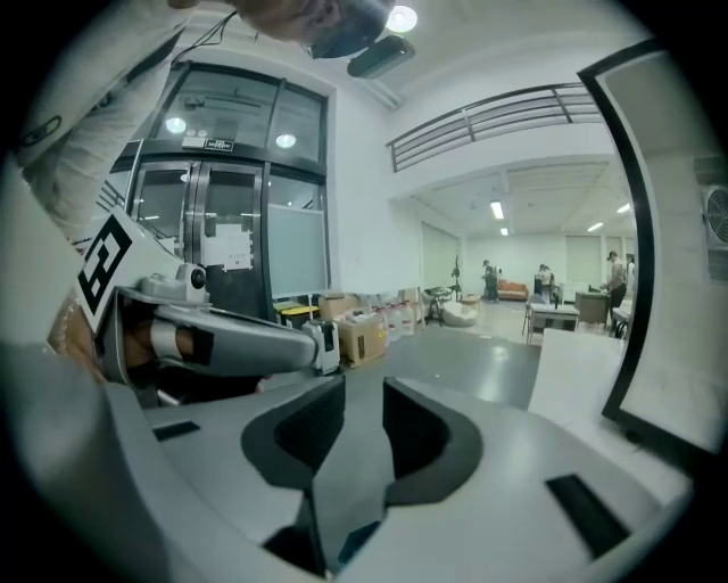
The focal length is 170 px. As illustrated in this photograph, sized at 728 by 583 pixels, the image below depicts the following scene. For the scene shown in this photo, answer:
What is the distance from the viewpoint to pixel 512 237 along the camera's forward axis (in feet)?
16.73

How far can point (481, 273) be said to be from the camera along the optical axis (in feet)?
19.98

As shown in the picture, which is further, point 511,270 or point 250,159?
point 511,270

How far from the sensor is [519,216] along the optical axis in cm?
362.7

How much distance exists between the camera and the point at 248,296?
1.84 metres

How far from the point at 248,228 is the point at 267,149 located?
1.14 m

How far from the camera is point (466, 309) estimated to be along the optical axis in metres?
3.96

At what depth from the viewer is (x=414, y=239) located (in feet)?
12.13

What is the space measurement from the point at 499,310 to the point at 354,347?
199.04 inches

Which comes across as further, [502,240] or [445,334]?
[502,240]

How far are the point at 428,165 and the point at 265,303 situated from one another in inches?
125.95

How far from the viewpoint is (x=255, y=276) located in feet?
6.18

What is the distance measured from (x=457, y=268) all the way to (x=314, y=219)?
4.45 meters

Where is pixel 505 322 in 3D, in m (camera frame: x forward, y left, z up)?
(3.354, -3.248, -0.706)

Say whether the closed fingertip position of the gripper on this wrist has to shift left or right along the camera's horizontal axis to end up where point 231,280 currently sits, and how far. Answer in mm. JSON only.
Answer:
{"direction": "left", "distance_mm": 1581}

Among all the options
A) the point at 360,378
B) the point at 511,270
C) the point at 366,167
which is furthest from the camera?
the point at 511,270

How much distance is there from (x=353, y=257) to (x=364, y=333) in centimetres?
124.0

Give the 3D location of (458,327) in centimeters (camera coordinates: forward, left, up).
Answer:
(353.3, -205.2, -77.6)

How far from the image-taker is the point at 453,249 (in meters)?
5.72

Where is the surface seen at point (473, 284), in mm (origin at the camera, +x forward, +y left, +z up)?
(6302, -4321, 351)

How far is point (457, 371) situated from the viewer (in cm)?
149.9

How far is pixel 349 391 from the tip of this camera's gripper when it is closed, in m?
1.47

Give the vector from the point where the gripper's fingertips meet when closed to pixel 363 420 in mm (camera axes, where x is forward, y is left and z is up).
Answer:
(901, 19, -818)

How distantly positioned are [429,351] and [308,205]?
2703 millimetres

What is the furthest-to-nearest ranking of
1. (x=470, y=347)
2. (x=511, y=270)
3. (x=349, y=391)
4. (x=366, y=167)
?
(x=511, y=270) > (x=366, y=167) > (x=470, y=347) > (x=349, y=391)

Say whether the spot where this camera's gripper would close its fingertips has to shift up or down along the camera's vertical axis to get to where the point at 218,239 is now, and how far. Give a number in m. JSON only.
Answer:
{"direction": "up", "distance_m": 0.661}

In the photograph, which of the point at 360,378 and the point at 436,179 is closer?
the point at 360,378
